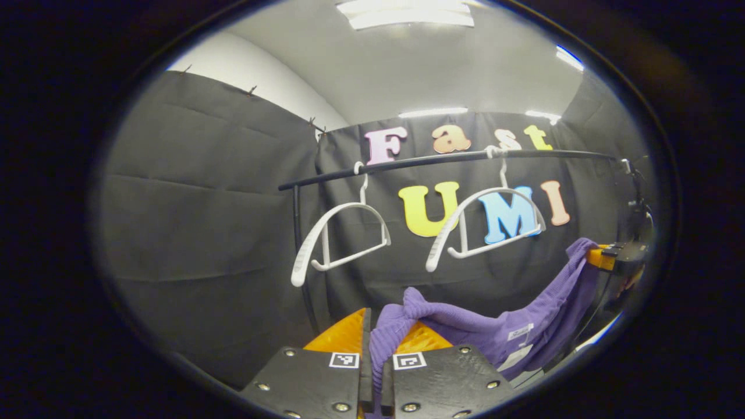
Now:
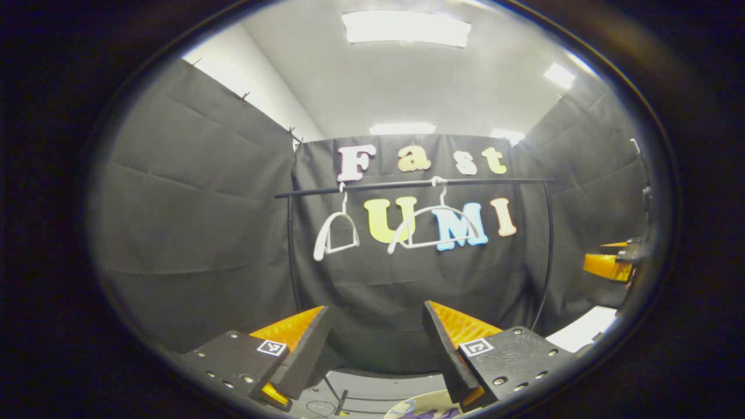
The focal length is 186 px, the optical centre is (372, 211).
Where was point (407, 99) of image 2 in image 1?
[433, 80]
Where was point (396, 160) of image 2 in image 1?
[431, 141]
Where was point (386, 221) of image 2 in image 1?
[425, 211]
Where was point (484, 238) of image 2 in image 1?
[538, 228]
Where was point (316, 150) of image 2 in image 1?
[341, 138]
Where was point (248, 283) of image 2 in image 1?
[268, 286]
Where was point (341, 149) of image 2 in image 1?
[368, 134]
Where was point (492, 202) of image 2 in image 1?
[543, 186]
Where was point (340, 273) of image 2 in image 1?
[373, 273]
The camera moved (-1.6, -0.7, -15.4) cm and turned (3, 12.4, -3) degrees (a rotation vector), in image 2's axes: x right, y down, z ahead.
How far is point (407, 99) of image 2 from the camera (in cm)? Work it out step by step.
In image 1: (433, 80)
Lens distortion: too large to triangulate
Depth ~ 200.0 cm
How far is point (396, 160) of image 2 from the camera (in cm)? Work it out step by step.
In image 1: (431, 141)
Lens distortion: too large to triangulate
Depth ~ 126.4 cm
